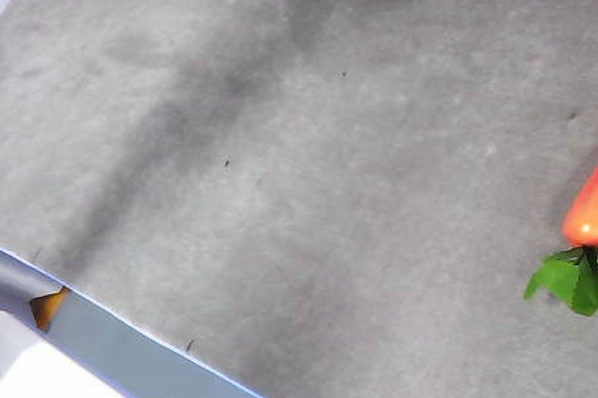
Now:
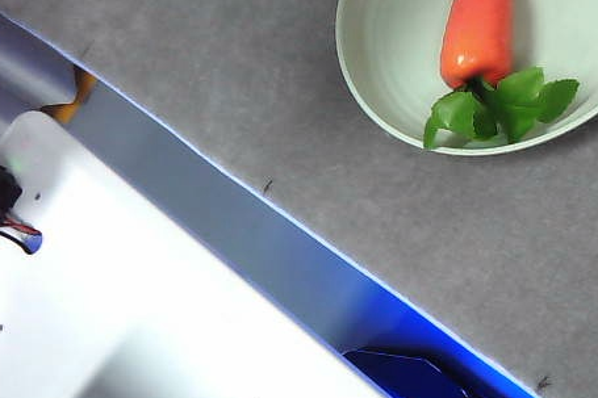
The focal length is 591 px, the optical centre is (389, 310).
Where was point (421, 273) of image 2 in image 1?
out of view
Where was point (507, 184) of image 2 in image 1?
[385, 313]
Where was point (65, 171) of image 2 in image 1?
[19, 359]
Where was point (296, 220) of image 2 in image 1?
[215, 370]
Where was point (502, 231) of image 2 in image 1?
[385, 353]
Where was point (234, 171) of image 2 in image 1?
[161, 336]
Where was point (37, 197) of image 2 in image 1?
out of view
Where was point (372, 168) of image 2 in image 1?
[275, 316]
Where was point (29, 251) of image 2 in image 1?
out of view
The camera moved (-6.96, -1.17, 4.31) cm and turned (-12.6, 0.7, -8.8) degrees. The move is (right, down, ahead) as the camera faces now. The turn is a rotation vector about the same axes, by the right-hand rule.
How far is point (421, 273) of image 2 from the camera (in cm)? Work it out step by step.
Match in image 1: out of view, so can't triangulate
Depth ≈ 35.2 cm
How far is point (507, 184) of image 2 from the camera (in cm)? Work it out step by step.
Match in image 1: (385, 313)
Lens distortion: small
With the camera's turn undone = (385, 313) rotated by (12.6, -0.7, 8.8) degrees = (387, 180)
Shift in x = 387 − 507 = -120 px
Pixels from centre = 387 − 389 = -2 px
Depth = (focal length × move right − pixels from centre × move ahead) / shift = (591 × (-6.96) − (-2) × 4.31) / (-120) = (-4113.36 − (-8.62)) / (-120) = -4104.74 / (-120) = 34.2 cm
